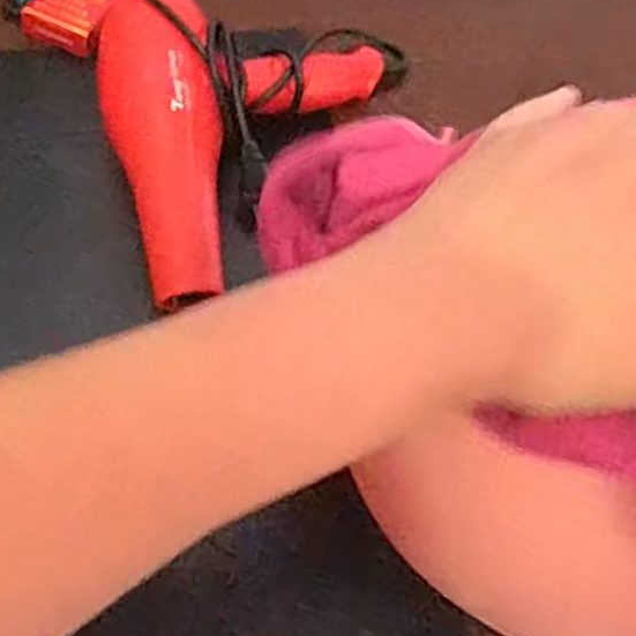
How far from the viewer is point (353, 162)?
37.0 cm

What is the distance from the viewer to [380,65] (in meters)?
0.576

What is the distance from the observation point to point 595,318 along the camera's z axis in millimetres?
227

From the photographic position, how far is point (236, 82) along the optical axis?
510 millimetres

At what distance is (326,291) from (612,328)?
78mm

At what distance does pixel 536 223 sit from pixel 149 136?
12.11 inches

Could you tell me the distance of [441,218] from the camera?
252mm

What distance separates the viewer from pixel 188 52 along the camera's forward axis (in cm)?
48.8

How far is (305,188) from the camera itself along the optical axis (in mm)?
374

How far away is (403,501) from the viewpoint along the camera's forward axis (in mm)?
380

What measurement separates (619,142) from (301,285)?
0.358ft

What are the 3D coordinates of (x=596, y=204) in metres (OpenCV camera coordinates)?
(0.080, -0.034, 0.242)

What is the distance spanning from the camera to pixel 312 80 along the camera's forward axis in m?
0.559

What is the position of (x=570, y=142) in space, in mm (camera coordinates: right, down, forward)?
(80, -57, 263)

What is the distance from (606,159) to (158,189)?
30.0 cm

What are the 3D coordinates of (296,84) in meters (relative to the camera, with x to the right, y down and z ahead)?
(-0.015, -0.160, 0.540)

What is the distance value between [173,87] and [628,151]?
306mm
